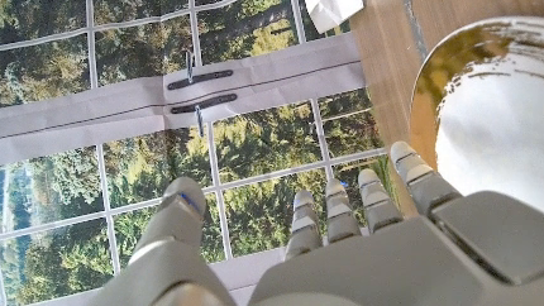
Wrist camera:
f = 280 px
Is the point at x=332, y=138 nearer to the camera than the point at x=509, y=25, or the other way round?
The point at x=509, y=25 is nearer.

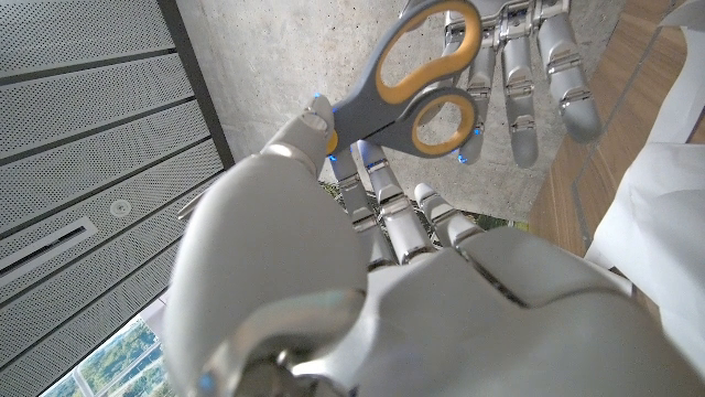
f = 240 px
Is the point at x=528, y=14 nearer to the camera than the point at x=96, y=381, or the other way round?
The point at x=528, y=14 is nearer.

